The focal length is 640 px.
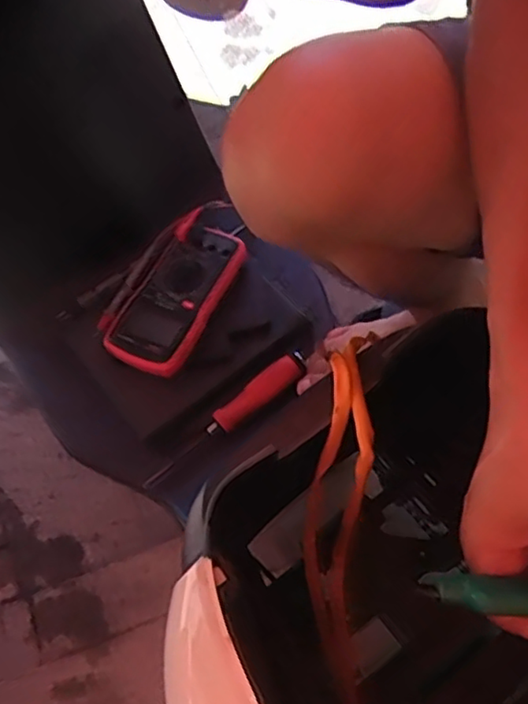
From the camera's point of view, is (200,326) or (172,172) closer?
(200,326)

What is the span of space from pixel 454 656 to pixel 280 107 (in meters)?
0.553

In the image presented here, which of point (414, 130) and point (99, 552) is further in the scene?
point (99, 552)

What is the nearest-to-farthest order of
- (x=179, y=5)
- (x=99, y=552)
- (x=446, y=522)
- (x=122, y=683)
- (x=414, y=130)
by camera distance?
(x=414, y=130), (x=446, y=522), (x=122, y=683), (x=99, y=552), (x=179, y=5)

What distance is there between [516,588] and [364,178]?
0.229 metres

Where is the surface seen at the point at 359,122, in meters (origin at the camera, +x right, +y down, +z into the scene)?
(0.054, -0.127, 0.364)

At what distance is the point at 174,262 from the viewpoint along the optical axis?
28.40 inches

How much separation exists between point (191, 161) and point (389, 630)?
677mm

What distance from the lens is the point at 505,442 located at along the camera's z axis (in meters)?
0.280

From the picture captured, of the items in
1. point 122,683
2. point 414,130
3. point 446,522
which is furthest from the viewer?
point 122,683

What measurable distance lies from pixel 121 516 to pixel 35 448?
0.178 meters

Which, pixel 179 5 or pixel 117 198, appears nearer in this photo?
pixel 117 198

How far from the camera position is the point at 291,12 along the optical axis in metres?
1.331

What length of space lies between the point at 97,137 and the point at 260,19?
70.1 centimetres

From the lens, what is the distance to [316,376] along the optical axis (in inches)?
26.91

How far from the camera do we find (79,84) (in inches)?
27.88

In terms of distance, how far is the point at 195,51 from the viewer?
4.148ft

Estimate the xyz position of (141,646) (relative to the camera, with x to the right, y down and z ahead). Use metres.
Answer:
(-0.167, 0.403, 0.846)

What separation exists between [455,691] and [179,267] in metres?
0.534

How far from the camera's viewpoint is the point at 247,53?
1306mm

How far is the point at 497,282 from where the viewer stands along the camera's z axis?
0.993 feet

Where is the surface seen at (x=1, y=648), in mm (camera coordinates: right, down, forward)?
(-363, 410, 864)

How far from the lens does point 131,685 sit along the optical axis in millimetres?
824
